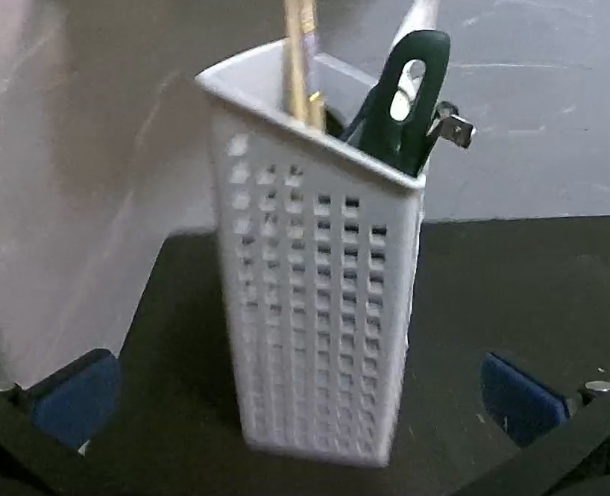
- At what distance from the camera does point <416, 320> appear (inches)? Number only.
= 13.8
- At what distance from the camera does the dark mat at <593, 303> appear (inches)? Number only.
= 14.1
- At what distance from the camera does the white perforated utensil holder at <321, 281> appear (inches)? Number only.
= 8.2
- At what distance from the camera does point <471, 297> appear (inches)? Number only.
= 14.6
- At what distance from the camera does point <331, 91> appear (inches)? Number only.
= 11.0
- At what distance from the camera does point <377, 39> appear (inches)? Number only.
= 16.5
